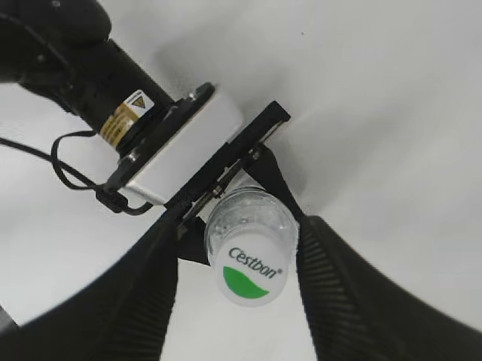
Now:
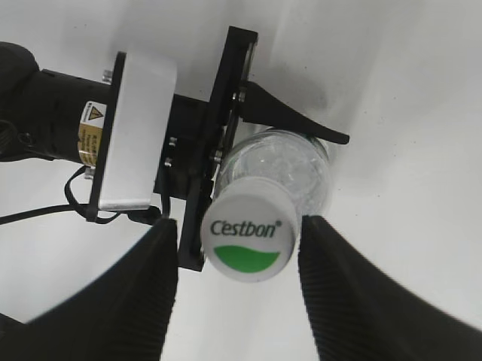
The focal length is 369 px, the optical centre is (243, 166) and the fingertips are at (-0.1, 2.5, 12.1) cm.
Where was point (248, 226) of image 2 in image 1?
[257, 263]
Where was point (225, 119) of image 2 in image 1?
[230, 163]
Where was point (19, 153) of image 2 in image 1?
[46, 92]
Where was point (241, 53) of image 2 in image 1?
[270, 124]
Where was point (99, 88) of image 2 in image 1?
[152, 84]
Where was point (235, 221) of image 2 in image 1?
[250, 255]
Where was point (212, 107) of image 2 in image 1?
[229, 150]
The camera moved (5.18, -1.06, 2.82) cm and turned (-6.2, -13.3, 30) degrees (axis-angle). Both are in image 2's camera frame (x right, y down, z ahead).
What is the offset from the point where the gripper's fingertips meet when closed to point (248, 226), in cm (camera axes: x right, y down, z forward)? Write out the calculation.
In image 1: (257, 263)
Lens distortion: small
With the camera's turn undone = (257, 263) rotated by (6.2, 13.3, -30) degrees = (379, 184)
Parallax in x = 379 - 248 = 131 px
Pixels from centre = 379 - 243 = 136 px
Depth = (focal length * move right - pixels from centre * move ahead) / parallax = (369 * 5.18 - 136 * 2.82) / 131 = (1911.42 - 383.52) / 131 = 1527.9 / 131 = 11.7 cm
Right of the camera = (x - centre x) * depth / focal length = (248 - 243) * 11.7 / 369 = 0.2 cm
Down from the camera = (y - centre y) * depth / focal length = (226 - 166) * 11.7 / 369 = 1.9 cm
From the fingertips = (right, down, depth) - fingertips = (0.2, 1.9, 11.7) - (-0.1, 2.5, 12.1) = (0.3, -0.6, -0.4) cm
Would closing now pinch that exact spot? yes
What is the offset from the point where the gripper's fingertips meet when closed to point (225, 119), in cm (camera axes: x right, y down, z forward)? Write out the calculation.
In image 1: (230, 163)
Lens distortion: small
With the camera's turn undone = (230, 163) rotated by (6.2, 13.3, -30) degrees = (303, 109)
Parallax in x = 303 - 225 = 78 px
Pixels from centre = 303 - 243 = 60 px
Depth = (focal length * move right - pixels from centre * move ahead) / parallax = (369 * 5.18 - 60 * 2.82) / 78 = (1911.42 - 169.2) / 78 = 1742.22 / 78 = 22.3 cm
Right of the camera = (x - centre x) * depth / focal length = (225 - 243) * 22.3 / 369 = -1.1 cm
Down from the camera = (y - centre y) * depth / focal length = (119 - 166) * 22.3 / 369 = -2.8 cm
From the fingertips = (right, down, depth) - fingertips = (-1.1, -2.8, 22.3) - (-0.1, 2.5, 12.1) = (-1.0, -5.3, 10.2) cm
Would closing now pinch that exact spot? no
